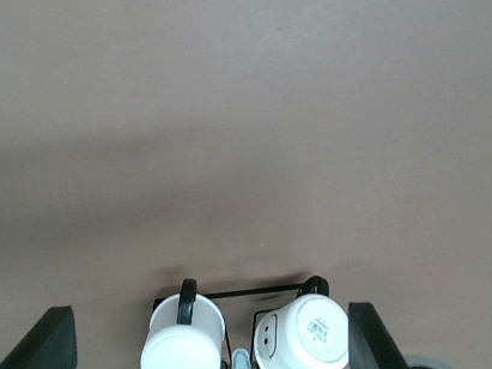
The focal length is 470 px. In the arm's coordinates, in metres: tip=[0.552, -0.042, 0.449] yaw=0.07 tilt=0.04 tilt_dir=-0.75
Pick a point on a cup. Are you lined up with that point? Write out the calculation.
Cup: pixel (181, 362)
Where the gripper would land: (221, 138)
Gap right in the picture ≈ -0.045 m
Gap up in the picture ≈ -0.213 m
Picture right, in the arm's axes = (cos(yaw), sin(yaw)) = (cos(0.07), sin(0.07)) = (0.998, 0.070)
Picture up, in the arm's axes = (-sin(yaw), cos(yaw)) = (-0.070, 0.998)
Move = gap right × picture right + gap up × picture up = -0.045 × (0.998, 0.070) + (-0.213) × (-0.070, 0.998) = (-0.030, -0.216) m
Goal = tip + move = (0.552, -0.042) + (-0.030, -0.216) = (0.522, -0.258) m
Distance to move = √((-0.030)² + (-0.216)²) = 0.218 m
Lined up (within 0.02 m)? 0.218 ≥ 0.02, so no
